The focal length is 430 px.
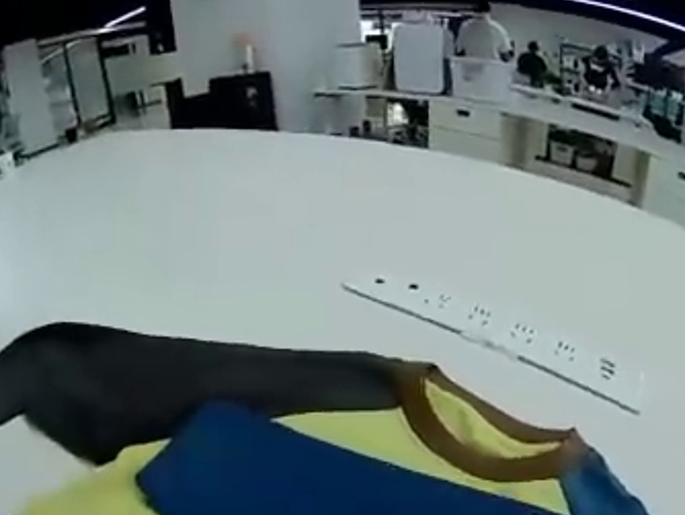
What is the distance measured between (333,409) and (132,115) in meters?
6.645

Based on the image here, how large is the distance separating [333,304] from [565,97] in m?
4.932

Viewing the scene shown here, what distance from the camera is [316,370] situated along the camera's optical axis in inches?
11.92

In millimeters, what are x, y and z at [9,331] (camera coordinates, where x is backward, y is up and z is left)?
(-347, -65, 342)

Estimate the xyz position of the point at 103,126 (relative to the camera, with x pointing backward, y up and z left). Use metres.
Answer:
(-5.525, 2.108, 3.375)

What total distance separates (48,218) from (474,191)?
757mm

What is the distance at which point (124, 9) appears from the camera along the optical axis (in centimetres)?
484.1

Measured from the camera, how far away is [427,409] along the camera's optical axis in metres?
0.267

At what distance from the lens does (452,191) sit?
695mm

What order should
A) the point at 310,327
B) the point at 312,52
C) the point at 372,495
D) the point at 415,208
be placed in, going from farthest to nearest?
1. the point at 312,52
2. the point at 415,208
3. the point at 310,327
4. the point at 372,495

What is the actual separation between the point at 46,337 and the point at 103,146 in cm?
125.8

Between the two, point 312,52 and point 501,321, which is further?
point 312,52

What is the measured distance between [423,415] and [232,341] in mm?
166

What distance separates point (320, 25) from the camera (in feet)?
8.833

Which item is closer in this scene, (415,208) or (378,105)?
(415,208)

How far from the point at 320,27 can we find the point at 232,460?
3.006m

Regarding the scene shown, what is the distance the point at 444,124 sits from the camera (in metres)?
2.143

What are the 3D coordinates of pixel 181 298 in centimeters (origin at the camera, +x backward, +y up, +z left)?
(-40.2, -3.8, 15.7)

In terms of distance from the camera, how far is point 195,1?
8.468 feet

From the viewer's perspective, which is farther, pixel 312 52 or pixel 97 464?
pixel 312 52

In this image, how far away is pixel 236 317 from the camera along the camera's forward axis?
1.218 ft

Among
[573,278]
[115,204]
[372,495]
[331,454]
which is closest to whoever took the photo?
[372,495]

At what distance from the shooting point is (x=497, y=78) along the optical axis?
203.0cm
